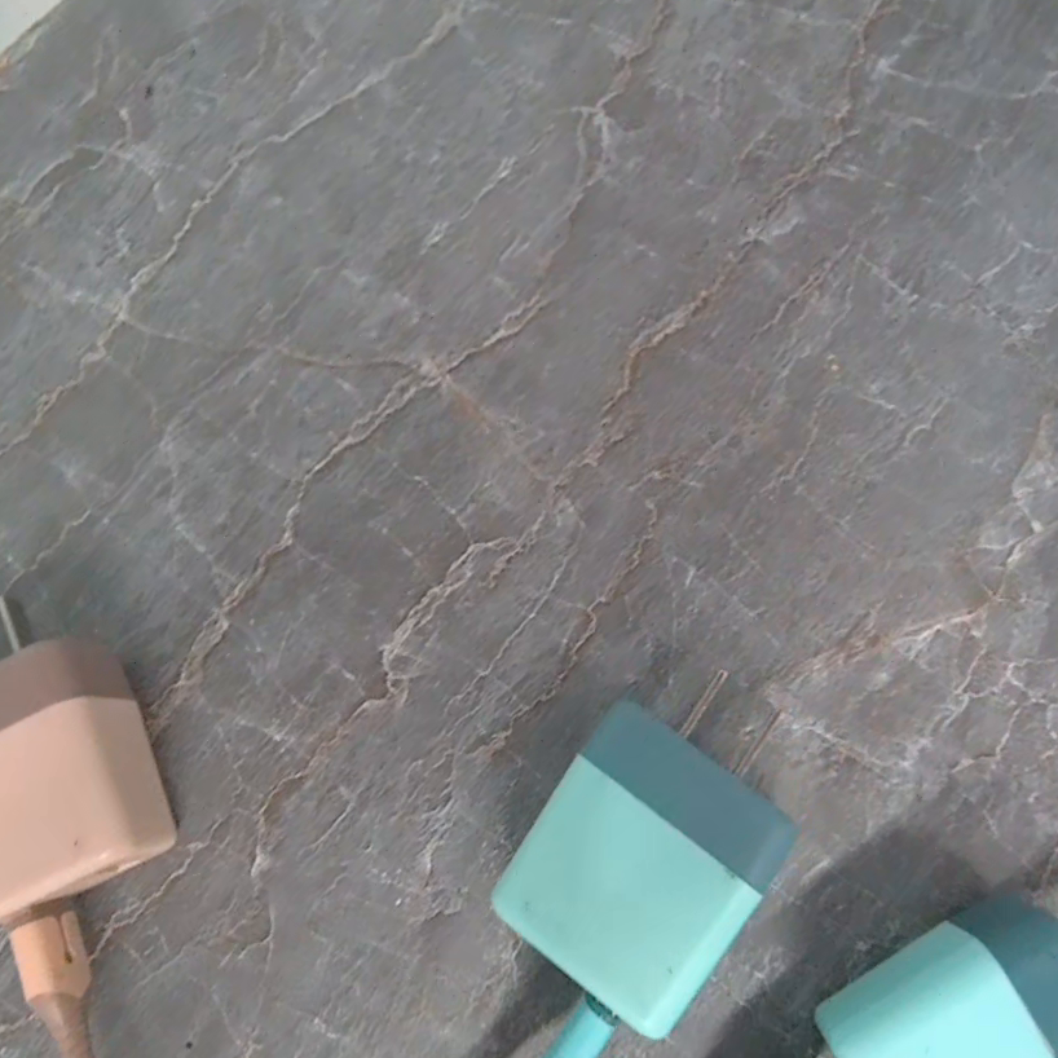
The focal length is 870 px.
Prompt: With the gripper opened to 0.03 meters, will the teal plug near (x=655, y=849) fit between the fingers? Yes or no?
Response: No.

